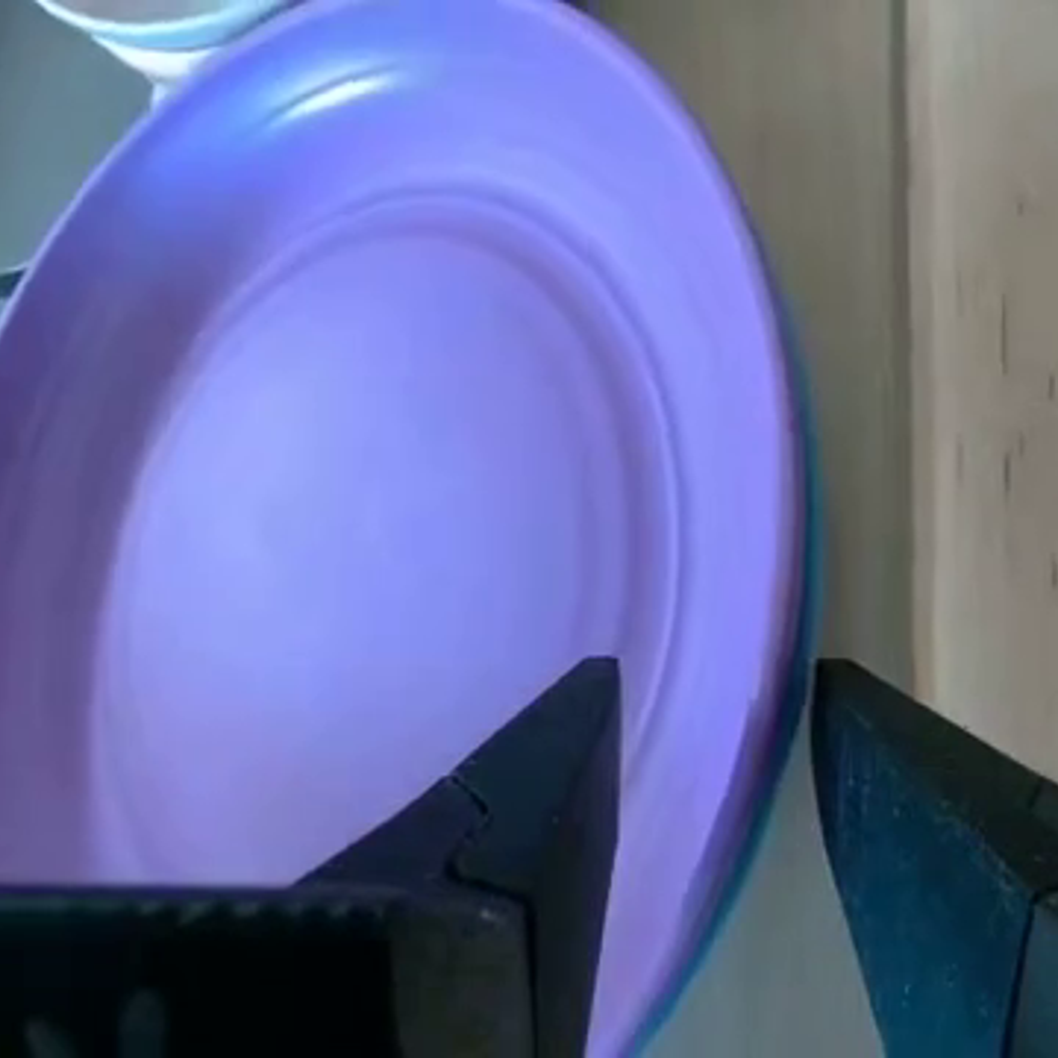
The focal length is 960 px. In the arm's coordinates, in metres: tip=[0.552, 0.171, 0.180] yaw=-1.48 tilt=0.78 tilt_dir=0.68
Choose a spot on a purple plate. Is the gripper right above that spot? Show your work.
Purple plate: pixel (371, 456)
Going straight down, the gripper lands at: (729, 703)
Offset right in the image ≈ -0.078 m
Offset up in the image ≈ 0.051 m
Image right, in the arm's axes = (cos(yaw), sin(yaw)) = (cos(-1.48), sin(-1.48)) = (0.091, -0.996)
Image up, in the arm's axes = (-sin(yaw), cos(yaw)) = (0.996, 0.091)
Move = offset right · image right + offset up · image up = -0.078 · (0.091, -0.996) + 0.051 · (0.996, 0.091) = (0.044, 0.082) m
Target = tip + move = (0.552, 0.171) + (0.044, 0.082) = (0.596, 0.253) m
Distance to move = √(0.044² + 0.082²) = 0.093 m
Lined up (within 0.02 m)? 0.093 ≥ 0.02, so no
